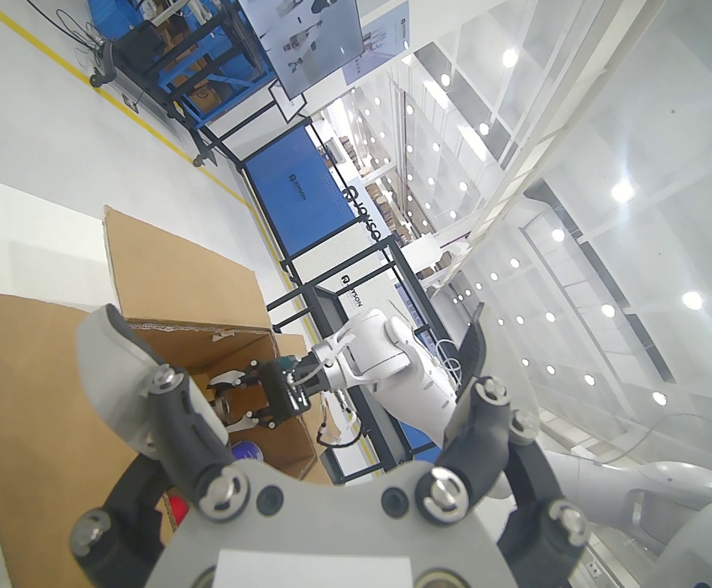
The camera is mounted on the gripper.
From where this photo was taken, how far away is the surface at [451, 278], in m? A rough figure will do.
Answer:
6.39m
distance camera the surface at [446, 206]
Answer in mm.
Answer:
6056mm
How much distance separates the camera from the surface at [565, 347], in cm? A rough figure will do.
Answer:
569cm
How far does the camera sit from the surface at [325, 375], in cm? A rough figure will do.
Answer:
40cm
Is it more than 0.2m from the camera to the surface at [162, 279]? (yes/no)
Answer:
yes
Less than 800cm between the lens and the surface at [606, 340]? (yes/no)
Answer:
yes
